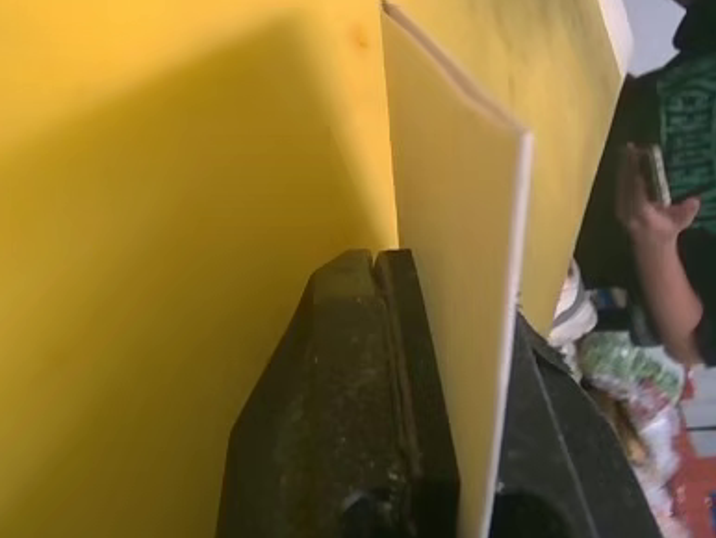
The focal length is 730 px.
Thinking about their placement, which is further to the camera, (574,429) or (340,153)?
(340,153)

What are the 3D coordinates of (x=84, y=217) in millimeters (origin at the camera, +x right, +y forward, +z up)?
(-29, 78, 5)

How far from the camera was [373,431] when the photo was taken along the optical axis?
6.1cm

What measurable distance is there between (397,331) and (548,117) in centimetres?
20.3

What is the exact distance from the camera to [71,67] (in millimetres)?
79

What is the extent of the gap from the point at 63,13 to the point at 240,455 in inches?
2.07

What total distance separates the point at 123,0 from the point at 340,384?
0.056 meters

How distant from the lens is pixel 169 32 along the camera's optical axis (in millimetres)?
93

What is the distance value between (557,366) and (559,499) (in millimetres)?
18

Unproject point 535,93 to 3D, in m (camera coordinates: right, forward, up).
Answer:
(0.060, 0.245, 0.059)

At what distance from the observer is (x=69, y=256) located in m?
0.075

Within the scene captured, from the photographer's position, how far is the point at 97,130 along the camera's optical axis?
0.080m

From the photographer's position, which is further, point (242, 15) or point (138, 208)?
point (242, 15)

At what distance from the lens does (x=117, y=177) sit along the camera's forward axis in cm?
8.2

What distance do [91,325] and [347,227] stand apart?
0.168ft

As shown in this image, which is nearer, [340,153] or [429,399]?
[429,399]

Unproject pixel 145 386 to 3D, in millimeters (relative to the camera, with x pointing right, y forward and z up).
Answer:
(-23, 80, -13)

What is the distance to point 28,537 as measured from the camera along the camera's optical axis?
0.224 feet

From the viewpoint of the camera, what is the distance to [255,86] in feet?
0.346

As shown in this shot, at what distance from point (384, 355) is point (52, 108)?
0.044 metres

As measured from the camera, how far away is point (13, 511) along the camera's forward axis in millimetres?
68
